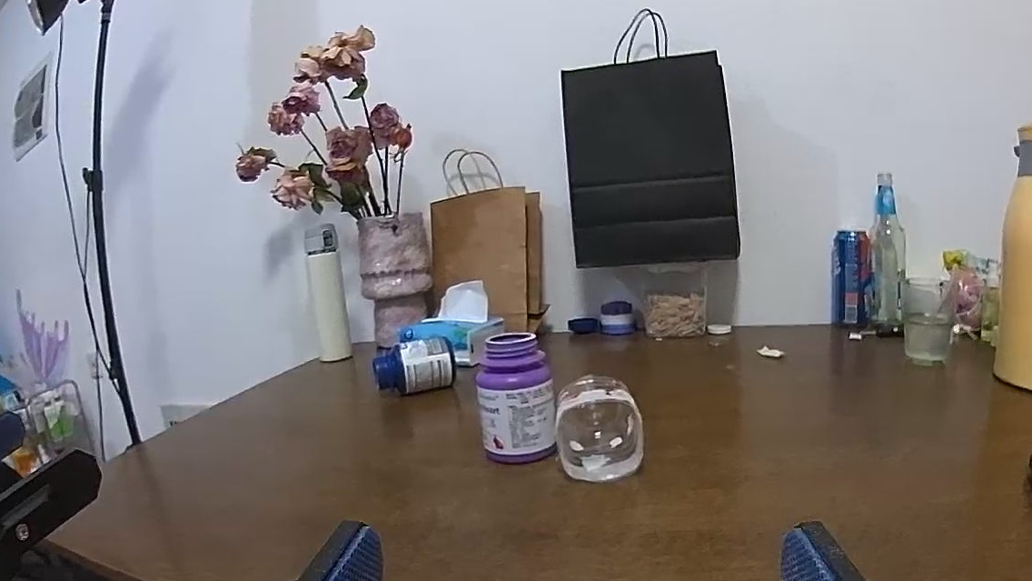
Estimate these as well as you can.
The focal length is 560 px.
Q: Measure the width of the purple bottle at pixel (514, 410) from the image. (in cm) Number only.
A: 6.2
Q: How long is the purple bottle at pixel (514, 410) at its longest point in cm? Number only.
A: 10.6
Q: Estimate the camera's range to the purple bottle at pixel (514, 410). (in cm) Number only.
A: 44.0
